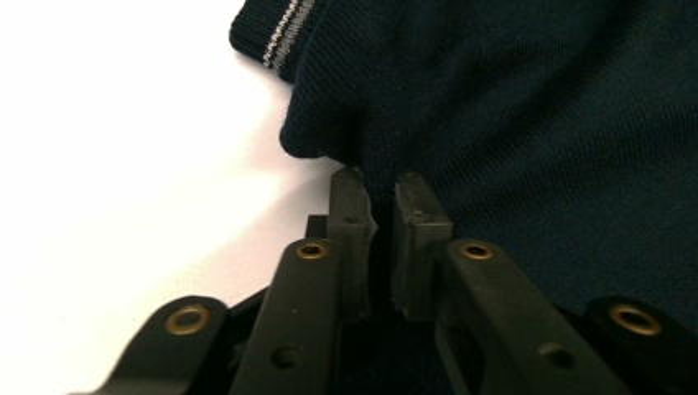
Question: Depth reading at the spot at [237, 50]? No need to be exact.
Answer: Maybe 140 mm.

Question: Camera-wise, the spot at [122, 144] or the spot at [415, 234], which is closer?
Answer: The spot at [415, 234], I think.

Question: How much distance separates the camera from the spot at [23, 35]? No need to be exact.
Answer: The camera is 139 mm from the spot at [23, 35].

Question: Between the spot at [481, 142] and the vest at pixel [511, 124], how far is it? No need to be exact.
Answer: Just about 14 mm.

